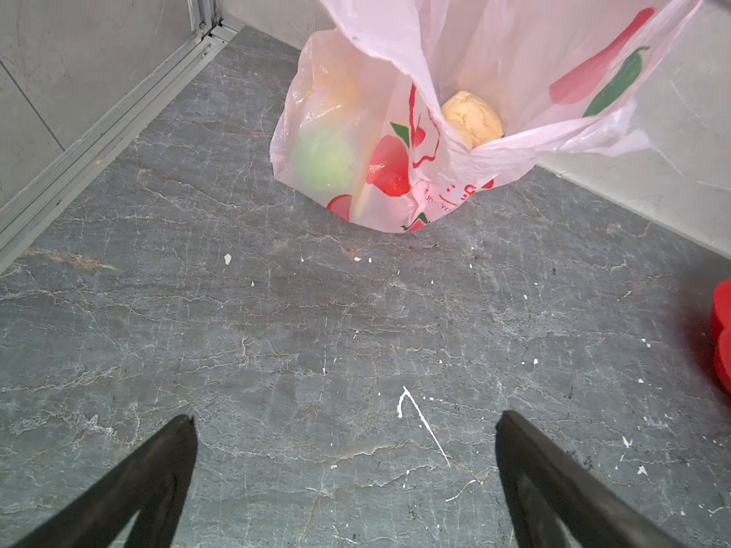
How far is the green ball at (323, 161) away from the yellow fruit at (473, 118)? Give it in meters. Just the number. 0.219
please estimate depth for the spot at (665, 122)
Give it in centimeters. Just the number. 42.2
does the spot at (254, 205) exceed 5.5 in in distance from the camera Yep.
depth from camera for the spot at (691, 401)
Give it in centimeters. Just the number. 38.3
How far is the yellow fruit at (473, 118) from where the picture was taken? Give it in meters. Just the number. 0.391
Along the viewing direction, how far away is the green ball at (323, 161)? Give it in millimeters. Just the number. 291
